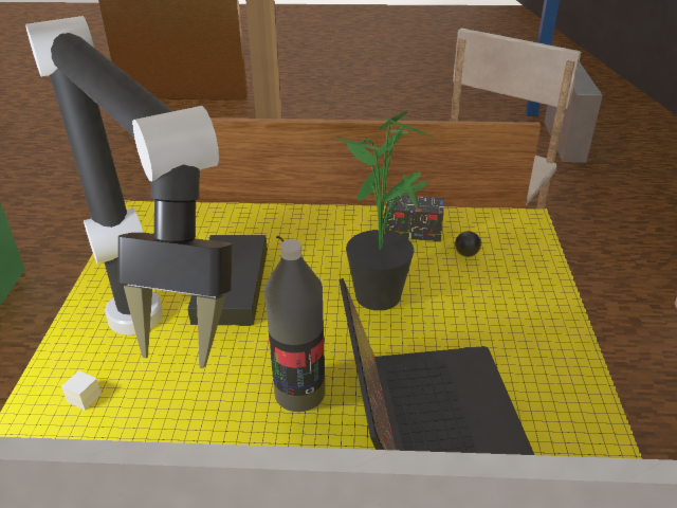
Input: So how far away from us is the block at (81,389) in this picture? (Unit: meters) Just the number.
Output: 1.09
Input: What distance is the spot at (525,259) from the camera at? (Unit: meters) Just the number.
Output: 1.44
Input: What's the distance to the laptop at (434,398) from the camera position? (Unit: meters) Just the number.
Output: 1.11
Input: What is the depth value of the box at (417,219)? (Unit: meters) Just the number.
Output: 1.47
